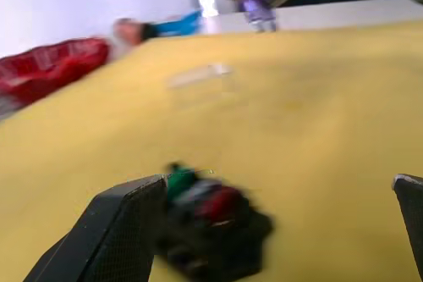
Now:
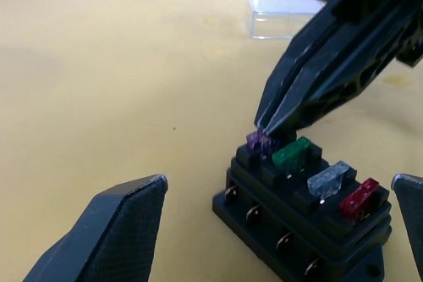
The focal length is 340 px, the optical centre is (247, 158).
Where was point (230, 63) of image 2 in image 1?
[160, 134]
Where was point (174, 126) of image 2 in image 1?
hidden
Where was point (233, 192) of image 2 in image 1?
hidden
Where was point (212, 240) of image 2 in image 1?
hidden
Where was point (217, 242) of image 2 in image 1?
hidden
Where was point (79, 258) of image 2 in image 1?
on the gripper
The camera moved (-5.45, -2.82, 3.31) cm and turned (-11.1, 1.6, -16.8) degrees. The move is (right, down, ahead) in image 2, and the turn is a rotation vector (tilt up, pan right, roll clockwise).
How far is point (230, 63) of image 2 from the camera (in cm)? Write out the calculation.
Match in image 1: (160, 134)
Lens distortion: small
Without the rotation = (160, 134) rotated by (11.1, -1.6, 16.8) degrees = (167, 39)
Disparity in x = 167 - 230 = -63 px
Pixels from centre = 167 - 247 = -80 px
Depth = (focal length * move right - pixels from centre * move ahead) / disparity = (340 * (-5.45) - (-80) * 3.31) / (-63) = (-1853 - (-264.8)) / (-63) = -1588.2 / (-63) = 25.2 cm
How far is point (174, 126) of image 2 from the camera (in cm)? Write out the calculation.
Match in image 1: hidden, so can't triangulate
Depth by eye: about 19.5 cm
